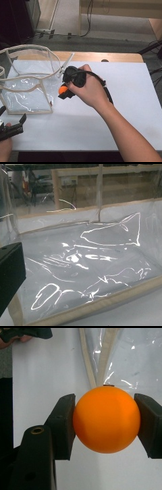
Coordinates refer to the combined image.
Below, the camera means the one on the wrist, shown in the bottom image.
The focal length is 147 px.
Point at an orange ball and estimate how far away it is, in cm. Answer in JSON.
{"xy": [106, 418], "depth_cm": 8.6}
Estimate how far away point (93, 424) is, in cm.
8.7
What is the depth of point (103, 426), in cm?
8.6
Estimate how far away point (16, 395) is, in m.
0.29
